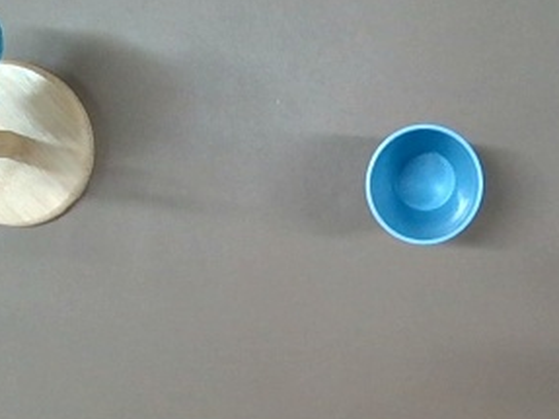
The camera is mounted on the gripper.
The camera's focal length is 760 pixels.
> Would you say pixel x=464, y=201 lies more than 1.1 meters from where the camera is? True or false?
False.
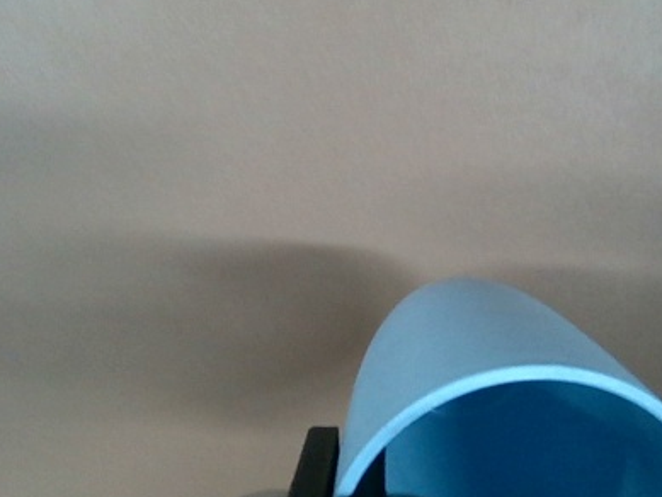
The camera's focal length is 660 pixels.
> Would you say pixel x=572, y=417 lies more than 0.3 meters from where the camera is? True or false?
False.
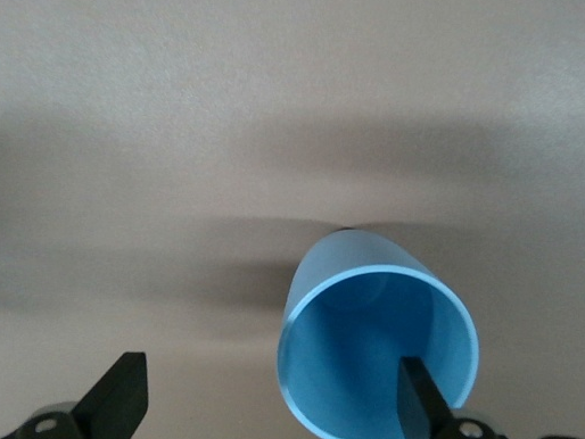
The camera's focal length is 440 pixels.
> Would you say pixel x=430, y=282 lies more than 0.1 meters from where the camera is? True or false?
True.
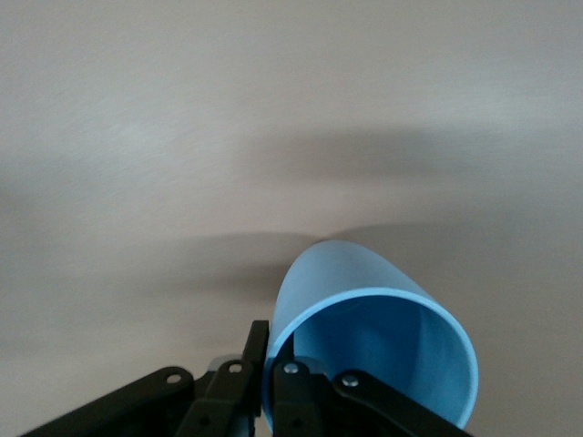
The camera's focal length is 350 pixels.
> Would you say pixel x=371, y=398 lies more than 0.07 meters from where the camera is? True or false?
True.
